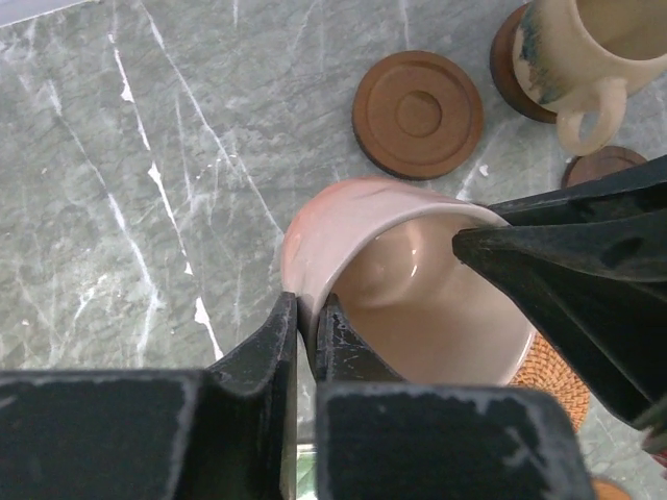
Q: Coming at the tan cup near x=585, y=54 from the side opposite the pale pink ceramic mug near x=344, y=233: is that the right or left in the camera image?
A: right
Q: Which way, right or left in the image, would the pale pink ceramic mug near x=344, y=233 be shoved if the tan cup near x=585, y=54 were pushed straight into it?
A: left
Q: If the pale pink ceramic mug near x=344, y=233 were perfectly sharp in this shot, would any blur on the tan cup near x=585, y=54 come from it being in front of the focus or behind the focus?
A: behind the focus
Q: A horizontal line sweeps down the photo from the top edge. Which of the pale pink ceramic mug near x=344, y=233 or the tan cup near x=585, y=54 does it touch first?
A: the tan cup
